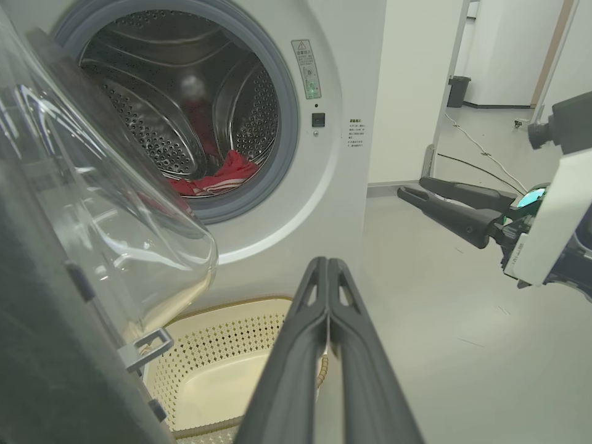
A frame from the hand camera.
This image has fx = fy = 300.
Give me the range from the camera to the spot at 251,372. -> Around 59.2 centimeters.
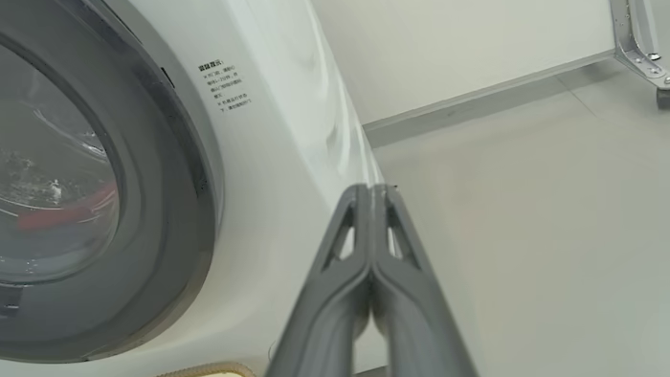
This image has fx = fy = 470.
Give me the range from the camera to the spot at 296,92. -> Around 45.4 centimeters.
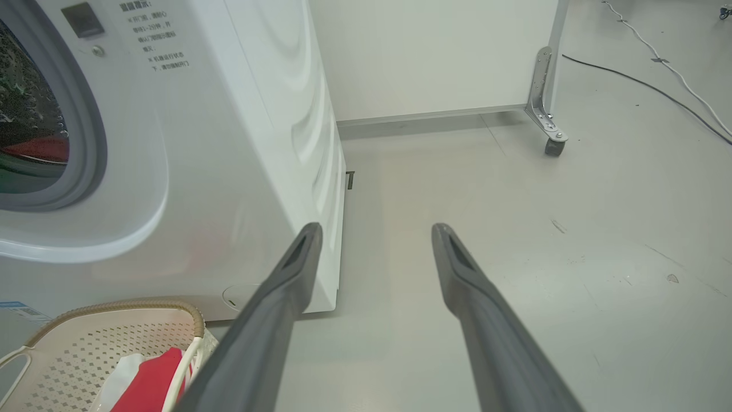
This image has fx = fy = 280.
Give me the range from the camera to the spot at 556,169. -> Around 68.4 centimeters.
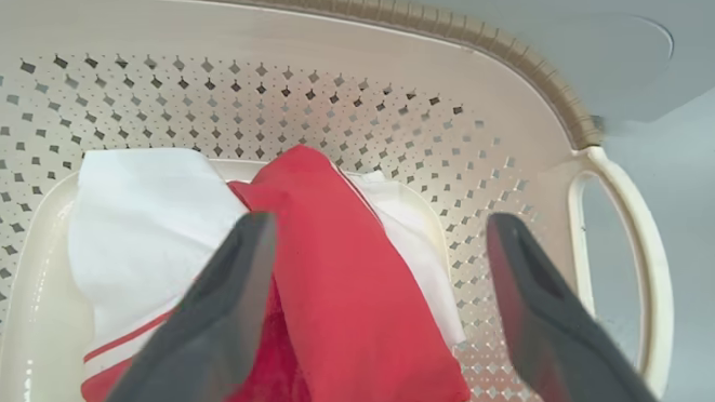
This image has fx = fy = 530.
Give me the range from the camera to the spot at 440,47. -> Around 19.9 centimeters.
